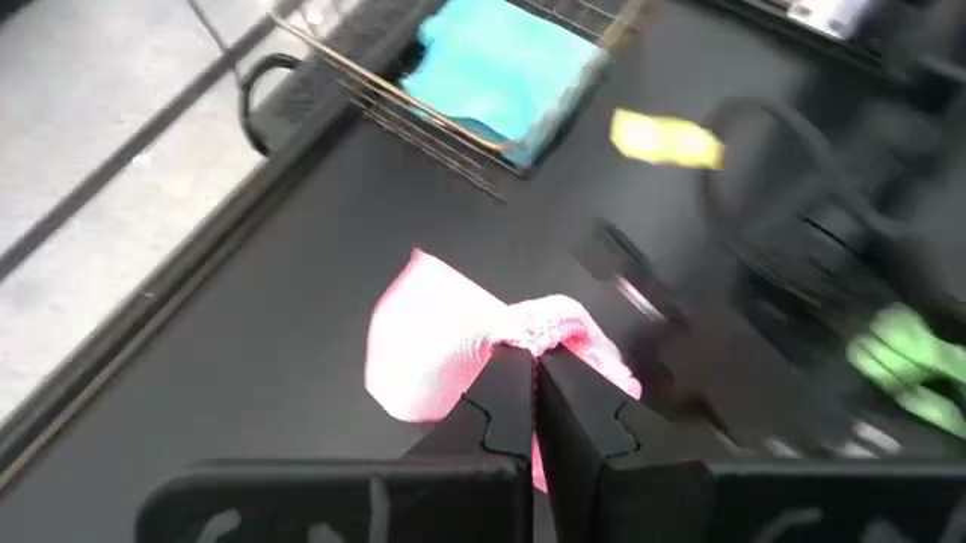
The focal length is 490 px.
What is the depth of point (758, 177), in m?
0.416
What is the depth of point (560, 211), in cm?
41.6
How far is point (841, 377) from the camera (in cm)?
35.8
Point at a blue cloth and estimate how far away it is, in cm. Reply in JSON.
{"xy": [504, 59], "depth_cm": 42.8}
